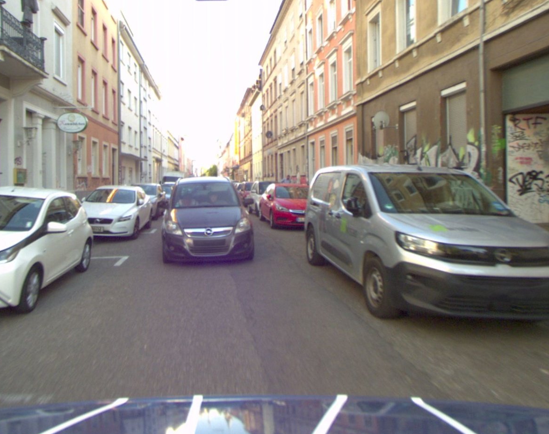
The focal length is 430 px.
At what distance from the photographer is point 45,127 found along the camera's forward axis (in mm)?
14036

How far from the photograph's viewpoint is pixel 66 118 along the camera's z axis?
1422 centimetres

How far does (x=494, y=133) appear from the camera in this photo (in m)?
10.1

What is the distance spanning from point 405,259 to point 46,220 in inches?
181

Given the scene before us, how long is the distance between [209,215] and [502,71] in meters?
6.93

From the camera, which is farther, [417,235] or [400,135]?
[400,135]

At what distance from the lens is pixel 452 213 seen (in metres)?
6.63

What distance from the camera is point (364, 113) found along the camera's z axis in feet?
57.6

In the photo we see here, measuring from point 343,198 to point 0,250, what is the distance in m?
4.64

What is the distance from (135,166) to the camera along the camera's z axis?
3136cm

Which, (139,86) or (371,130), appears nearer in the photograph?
(371,130)

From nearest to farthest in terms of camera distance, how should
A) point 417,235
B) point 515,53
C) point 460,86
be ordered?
point 417,235 < point 515,53 < point 460,86

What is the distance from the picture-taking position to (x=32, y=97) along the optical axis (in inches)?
486

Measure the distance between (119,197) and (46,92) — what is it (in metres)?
5.22

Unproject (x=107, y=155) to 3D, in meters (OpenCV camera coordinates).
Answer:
(-9.53, -3.41, 22.69)

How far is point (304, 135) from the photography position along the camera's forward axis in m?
27.2

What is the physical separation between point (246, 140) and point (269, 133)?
93.3ft

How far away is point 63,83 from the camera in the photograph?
15.1 m

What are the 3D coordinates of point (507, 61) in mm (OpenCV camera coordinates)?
(4640, -3237, 9533)

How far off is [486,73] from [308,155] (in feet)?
55.2

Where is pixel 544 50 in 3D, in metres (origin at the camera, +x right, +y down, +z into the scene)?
(4.78, -3.06, 8.55)

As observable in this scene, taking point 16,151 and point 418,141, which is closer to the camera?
point 16,151

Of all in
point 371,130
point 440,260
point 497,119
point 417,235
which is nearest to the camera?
point 440,260
